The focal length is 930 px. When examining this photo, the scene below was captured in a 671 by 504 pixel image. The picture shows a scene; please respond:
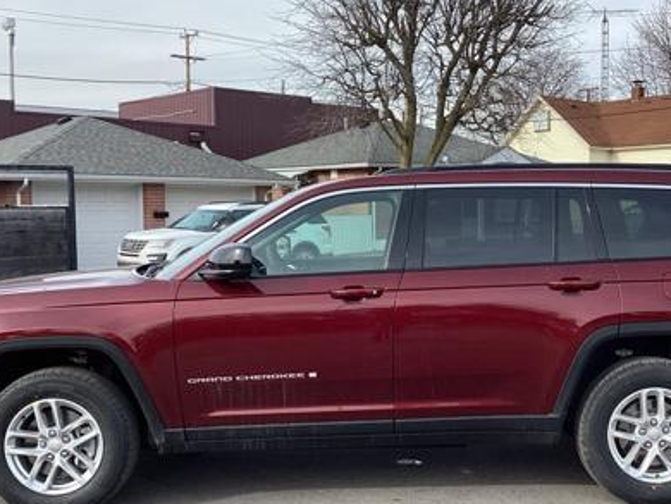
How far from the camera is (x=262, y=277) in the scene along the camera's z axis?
4.95m

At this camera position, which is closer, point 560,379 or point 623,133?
point 560,379

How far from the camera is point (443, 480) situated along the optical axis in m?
5.46

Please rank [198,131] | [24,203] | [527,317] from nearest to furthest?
1. [527,317]
2. [24,203]
3. [198,131]

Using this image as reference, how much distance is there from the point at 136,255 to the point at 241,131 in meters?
23.3

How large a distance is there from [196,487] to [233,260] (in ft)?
5.06

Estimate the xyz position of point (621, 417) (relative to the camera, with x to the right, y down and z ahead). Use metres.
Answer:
(1.55, 0.89, 4.91)

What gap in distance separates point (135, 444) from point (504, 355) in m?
2.02

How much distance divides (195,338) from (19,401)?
3.22 ft

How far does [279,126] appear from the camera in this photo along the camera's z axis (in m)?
42.4

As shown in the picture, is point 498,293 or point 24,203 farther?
point 24,203

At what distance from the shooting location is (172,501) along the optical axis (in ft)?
17.2

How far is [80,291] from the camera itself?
501 cm

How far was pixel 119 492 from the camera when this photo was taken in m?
5.27

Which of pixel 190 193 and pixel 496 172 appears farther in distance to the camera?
pixel 190 193

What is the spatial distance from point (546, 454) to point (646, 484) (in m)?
1.13

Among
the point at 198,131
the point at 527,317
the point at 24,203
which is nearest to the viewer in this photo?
the point at 527,317

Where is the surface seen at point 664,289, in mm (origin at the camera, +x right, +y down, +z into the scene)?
(1777, 204, 4886)

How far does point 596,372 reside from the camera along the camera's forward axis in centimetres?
505

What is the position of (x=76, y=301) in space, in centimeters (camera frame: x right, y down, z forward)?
(-135, 26, 495)

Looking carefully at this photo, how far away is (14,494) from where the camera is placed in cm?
499

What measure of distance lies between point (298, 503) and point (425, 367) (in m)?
1.06

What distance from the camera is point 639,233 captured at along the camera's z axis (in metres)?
5.02
